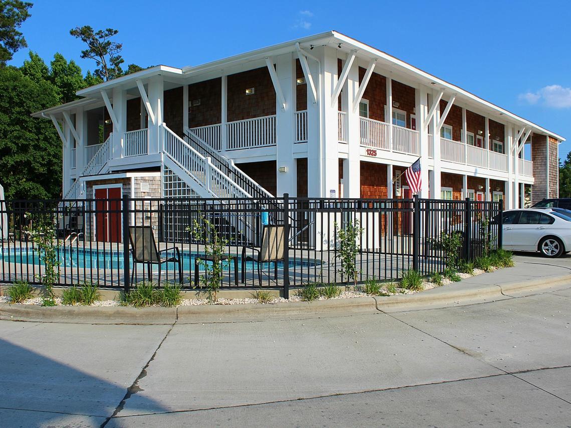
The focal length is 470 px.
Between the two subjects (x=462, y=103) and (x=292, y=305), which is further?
(x=462, y=103)

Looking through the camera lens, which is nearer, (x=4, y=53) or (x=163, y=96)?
(x=163, y=96)

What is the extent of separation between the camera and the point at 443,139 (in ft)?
70.7

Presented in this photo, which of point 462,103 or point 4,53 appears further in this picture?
point 4,53

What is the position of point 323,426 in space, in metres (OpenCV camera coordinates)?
(0.29, 1.62, 3.57)

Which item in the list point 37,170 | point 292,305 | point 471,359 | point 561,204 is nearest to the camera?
point 471,359

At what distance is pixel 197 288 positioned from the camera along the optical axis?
7.41m

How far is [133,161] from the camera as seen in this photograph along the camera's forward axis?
18729 millimetres

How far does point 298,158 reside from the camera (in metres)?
16.7

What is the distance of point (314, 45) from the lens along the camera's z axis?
14554 millimetres

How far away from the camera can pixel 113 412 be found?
382 centimetres

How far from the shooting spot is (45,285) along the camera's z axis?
7362 mm

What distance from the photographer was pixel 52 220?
7.63 m

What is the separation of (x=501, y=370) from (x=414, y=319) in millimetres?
2015

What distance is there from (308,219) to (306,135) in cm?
801

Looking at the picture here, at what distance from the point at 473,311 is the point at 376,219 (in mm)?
8297

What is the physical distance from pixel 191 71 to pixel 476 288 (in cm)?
1292

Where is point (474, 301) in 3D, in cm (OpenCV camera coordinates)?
(319, 149, 801)

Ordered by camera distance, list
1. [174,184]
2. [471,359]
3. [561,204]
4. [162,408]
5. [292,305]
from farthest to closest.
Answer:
[561,204] > [174,184] > [292,305] > [471,359] > [162,408]

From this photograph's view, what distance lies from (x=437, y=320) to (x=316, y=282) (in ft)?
6.55

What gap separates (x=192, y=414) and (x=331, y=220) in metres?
9.15

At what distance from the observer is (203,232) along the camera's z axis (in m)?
7.78

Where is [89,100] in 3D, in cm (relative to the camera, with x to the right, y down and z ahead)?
(-949, -550, 2242)
